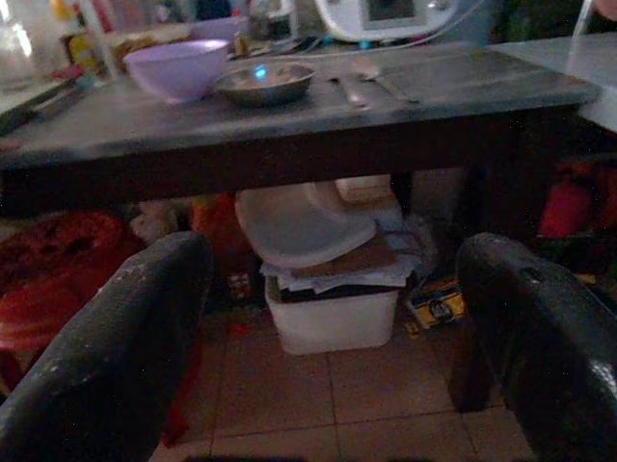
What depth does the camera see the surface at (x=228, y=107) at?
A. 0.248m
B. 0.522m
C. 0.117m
B. 0.522m
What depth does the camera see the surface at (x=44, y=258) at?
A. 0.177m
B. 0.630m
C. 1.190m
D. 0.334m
B. 0.630m
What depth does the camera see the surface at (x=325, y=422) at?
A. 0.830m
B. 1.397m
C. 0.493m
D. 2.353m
A. 0.830m
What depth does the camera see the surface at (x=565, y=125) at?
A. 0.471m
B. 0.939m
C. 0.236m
A. 0.471m
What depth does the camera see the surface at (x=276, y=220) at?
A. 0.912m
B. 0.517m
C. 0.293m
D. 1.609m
A. 0.912m
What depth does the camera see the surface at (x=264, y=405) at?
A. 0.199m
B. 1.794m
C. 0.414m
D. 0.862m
D. 0.862m
